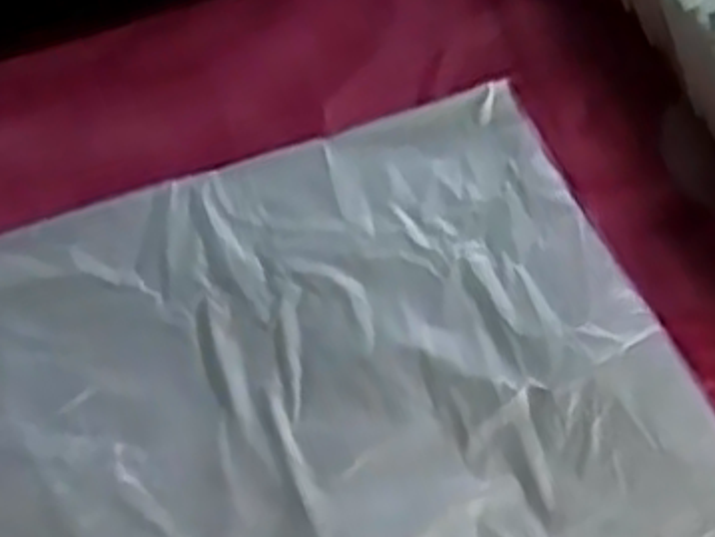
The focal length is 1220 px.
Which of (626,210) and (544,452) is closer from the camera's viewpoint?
(544,452)

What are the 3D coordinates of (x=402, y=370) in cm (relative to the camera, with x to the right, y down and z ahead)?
(1.6, 3.7, 44.2)

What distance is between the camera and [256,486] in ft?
1.37

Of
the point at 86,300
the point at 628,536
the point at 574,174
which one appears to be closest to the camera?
the point at 628,536

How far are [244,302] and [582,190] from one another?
0.15 metres

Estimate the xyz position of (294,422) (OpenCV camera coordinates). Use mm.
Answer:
(-22, 54, 430)

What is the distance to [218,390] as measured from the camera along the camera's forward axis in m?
0.44

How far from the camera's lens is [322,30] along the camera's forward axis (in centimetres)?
55.1

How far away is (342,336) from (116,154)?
0.13 m

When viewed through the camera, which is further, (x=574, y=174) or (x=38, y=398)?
(x=574, y=174)

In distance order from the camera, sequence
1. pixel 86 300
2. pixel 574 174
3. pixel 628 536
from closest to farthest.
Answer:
pixel 628 536, pixel 86 300, pixel 574 174

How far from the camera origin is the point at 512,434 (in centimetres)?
43.0

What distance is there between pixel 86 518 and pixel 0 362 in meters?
0.07

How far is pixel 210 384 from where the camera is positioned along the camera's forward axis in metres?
0.44

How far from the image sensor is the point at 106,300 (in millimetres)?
458

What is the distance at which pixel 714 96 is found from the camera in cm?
50.0

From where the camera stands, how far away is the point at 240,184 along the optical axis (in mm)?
493

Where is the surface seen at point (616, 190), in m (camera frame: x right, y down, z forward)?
(0.105, -0.032, 0.501)

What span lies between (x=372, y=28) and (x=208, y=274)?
5.96 inches

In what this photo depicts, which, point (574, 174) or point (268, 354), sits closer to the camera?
point (268, 354)

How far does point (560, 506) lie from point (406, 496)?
0.170 ft

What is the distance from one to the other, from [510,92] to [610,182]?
0.06 m

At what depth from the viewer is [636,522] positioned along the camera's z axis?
1.356ft
